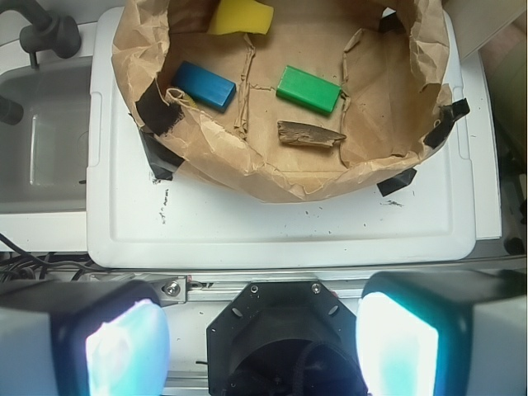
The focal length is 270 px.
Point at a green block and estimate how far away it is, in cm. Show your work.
Location: (299, 87)
Opposite edges: (280, 79), (335, 101)
Size in the image = sqrt((335 - 280)**2 + (101 - 79)**2) = 59 px
Real size ~ 6.0 cm
Distance = focal length * real size / size in the image = 270 * 6.0 / 59 = 27.5 cm
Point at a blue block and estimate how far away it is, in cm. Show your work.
Location: (206, 87)
Opposite edges: (176, 73), (231, 99)
Size in the image = sqrt((231 - 176)**2 + (99 - 73)**2) = 61 px
Real size ~ 6.4 cm
Distance = focal length * real size / size in the image = 270 * 6.4 / 61 = 28.3 cm
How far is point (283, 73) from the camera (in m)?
0.275
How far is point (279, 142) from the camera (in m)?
0.284
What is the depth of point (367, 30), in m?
0.272
